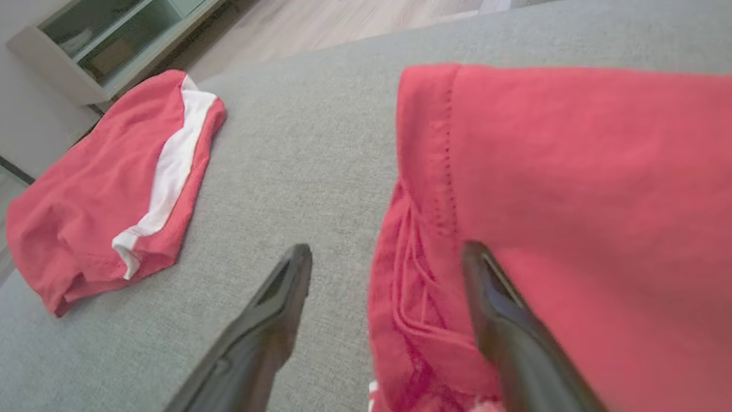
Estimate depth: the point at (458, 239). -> I'd say 4.3 in.
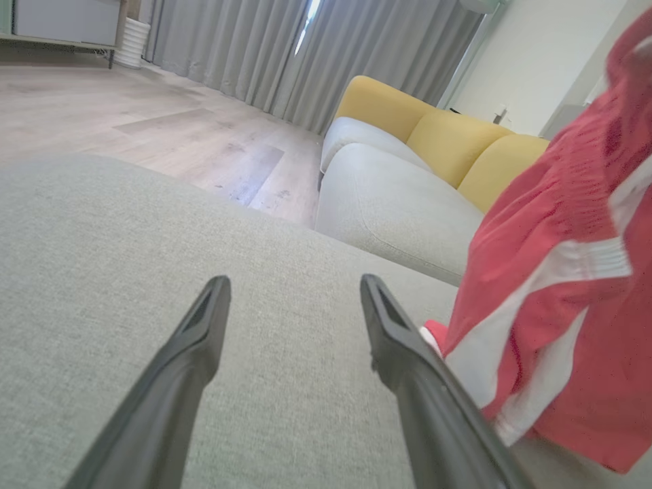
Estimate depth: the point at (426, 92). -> I'd say 135.5 in.
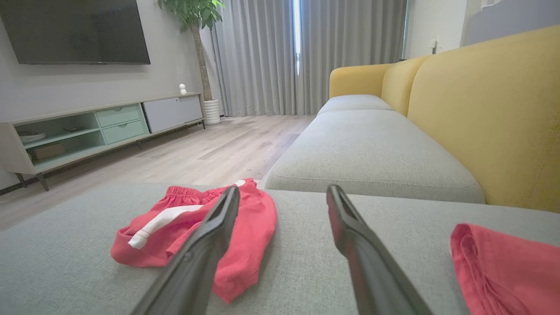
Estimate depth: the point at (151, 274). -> I'd say 10.0 in.
